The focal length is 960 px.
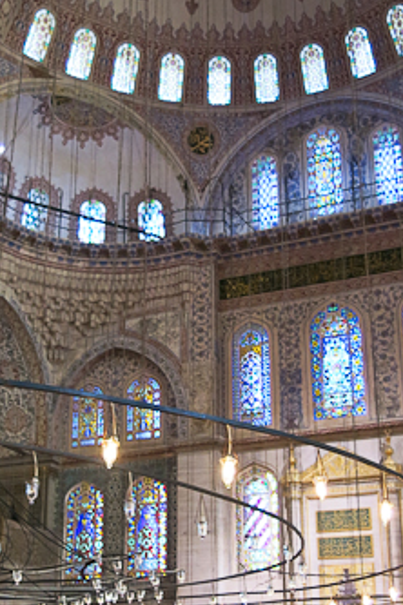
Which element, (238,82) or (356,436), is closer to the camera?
(356,436)

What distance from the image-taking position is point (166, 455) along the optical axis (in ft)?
59.0

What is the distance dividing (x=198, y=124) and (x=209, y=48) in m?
1.62

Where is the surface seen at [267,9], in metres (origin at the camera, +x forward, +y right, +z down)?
(20.20, 1.33, -5.95)

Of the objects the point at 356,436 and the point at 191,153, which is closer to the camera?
the point at 356,436

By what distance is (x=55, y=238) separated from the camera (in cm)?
1926

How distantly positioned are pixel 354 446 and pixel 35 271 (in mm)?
7176

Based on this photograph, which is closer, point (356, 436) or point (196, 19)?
point (356, 436)

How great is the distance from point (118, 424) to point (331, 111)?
7.55 m

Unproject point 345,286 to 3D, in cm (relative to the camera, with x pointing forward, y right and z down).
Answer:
(1833, 271, -29)

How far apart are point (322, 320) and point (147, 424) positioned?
393 cm

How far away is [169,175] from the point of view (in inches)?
794

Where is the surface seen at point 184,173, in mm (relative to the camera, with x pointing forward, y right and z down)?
(19908, -365, -2627)

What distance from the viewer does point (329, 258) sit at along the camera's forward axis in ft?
61.1

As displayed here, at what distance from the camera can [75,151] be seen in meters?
20.1

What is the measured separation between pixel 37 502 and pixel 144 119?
8.05 meters

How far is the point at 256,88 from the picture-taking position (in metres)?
20.3

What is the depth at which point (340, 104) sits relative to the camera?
19614 mm

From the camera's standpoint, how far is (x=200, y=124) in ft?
66.5

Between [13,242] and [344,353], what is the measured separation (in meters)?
6.72

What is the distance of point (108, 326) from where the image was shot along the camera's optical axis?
1945 centimetres
